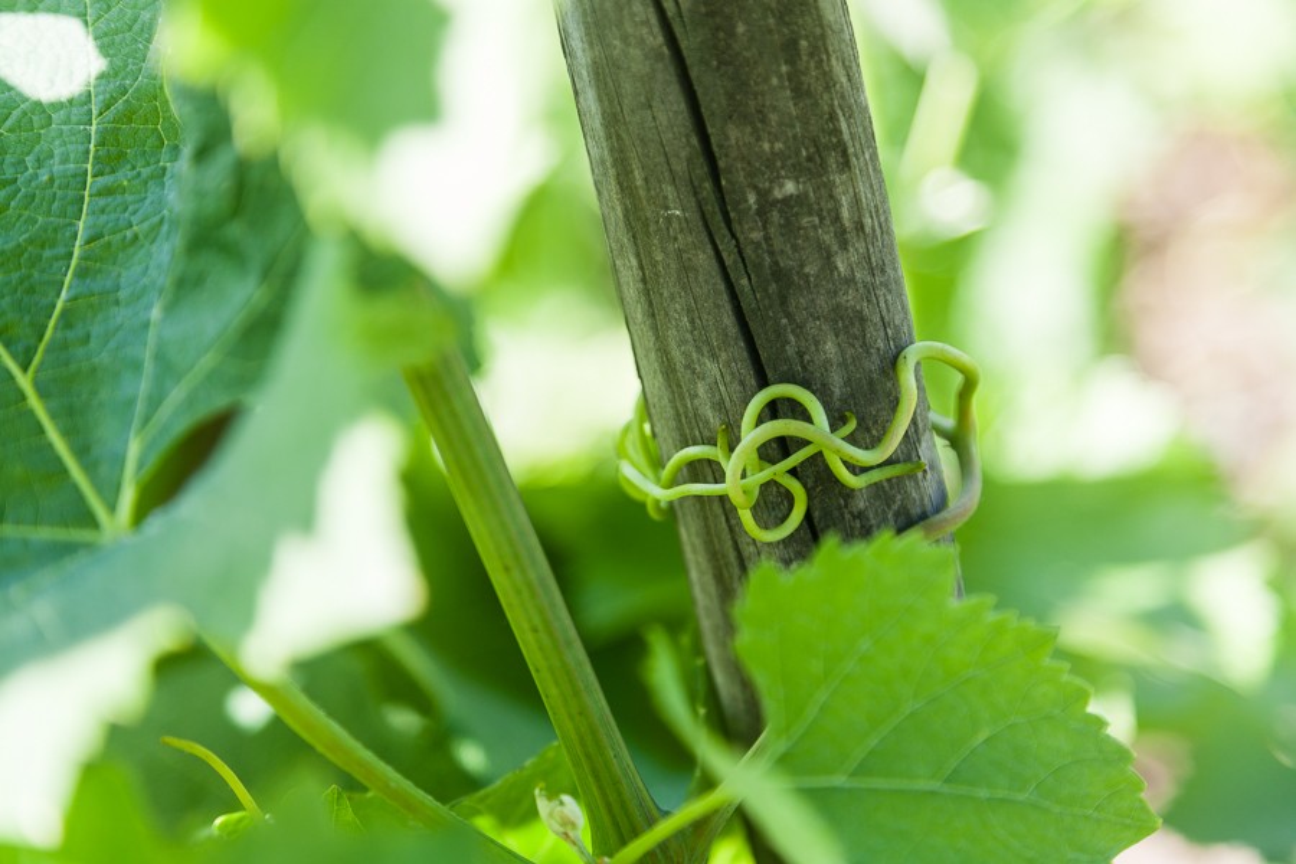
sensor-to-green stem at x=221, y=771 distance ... 35.7 cm
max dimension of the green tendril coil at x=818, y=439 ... 7.2 cm
